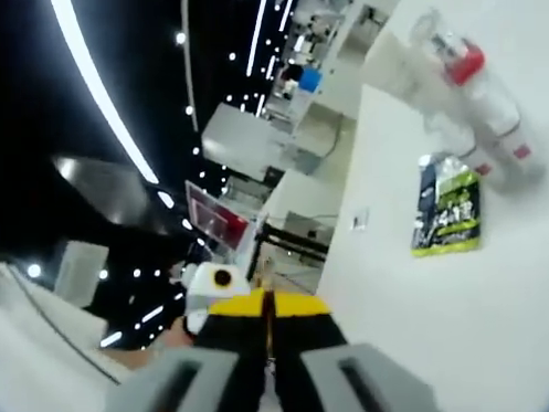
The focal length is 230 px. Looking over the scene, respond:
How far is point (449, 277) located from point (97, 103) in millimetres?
2317

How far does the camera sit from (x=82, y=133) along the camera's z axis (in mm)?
1750

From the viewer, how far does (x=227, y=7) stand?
9.306 feet

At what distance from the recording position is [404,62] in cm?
13.0

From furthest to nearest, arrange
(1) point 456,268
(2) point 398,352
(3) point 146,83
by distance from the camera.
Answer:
(3) point 146,83, (2) point 398,352, (1) point 456,268

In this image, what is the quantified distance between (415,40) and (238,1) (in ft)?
15.303

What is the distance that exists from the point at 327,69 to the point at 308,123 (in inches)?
46.74

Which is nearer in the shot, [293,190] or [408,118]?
[408,118]

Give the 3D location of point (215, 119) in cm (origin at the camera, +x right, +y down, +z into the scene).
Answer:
(-126.1, -184.2, 461.4)

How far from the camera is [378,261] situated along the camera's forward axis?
1.150 feet

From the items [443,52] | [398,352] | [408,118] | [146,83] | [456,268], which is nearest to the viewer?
[443,52]

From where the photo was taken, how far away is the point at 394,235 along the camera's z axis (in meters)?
0.332

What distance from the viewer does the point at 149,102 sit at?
8.797ft

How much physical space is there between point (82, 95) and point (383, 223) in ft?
8.616

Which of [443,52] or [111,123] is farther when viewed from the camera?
[111,123]

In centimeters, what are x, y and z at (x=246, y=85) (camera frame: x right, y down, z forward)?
(-67.2, -293.8, 508.5)

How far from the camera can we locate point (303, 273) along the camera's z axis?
1773 mm

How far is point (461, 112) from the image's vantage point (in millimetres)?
125

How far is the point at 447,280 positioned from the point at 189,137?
476.7 cm

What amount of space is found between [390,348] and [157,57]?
337.4 centimetres

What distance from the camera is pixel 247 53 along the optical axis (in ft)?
14.664

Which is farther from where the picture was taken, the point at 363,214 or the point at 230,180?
the point at 230,180

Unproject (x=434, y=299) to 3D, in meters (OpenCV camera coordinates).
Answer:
(0.181, 0.111, 0.201)
